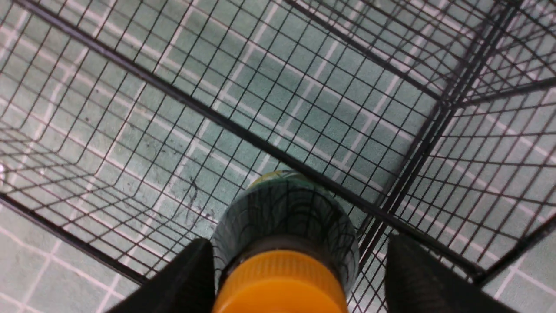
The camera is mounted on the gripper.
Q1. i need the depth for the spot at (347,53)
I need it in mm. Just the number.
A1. 272

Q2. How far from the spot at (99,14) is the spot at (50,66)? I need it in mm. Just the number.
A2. 50

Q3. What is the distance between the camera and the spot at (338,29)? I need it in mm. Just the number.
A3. 270

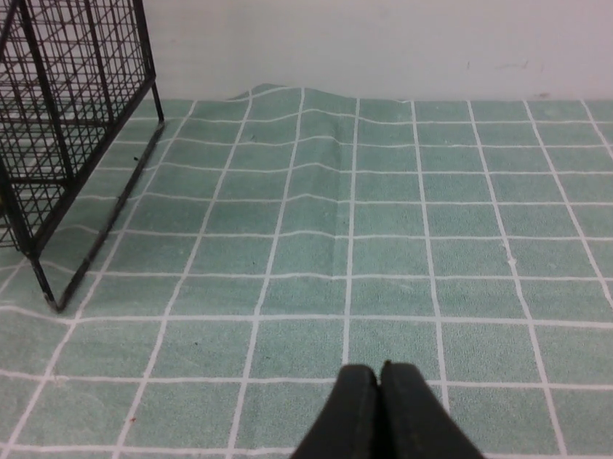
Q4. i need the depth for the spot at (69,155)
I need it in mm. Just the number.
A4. 415

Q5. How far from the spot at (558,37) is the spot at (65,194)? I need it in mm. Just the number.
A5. 387

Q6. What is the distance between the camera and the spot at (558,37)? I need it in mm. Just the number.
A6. 521

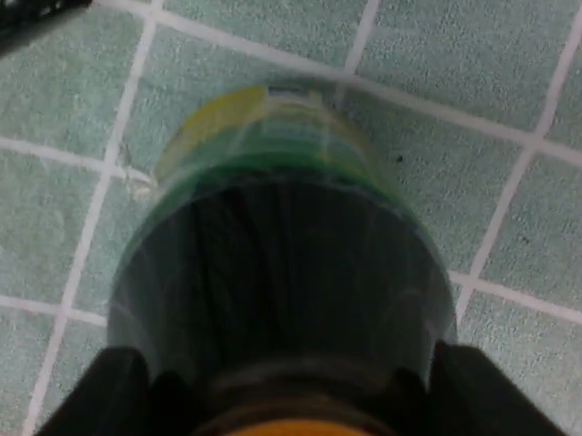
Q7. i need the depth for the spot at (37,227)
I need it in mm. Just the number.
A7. 234

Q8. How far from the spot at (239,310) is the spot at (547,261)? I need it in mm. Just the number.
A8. 153

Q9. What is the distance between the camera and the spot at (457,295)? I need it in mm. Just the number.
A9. 246

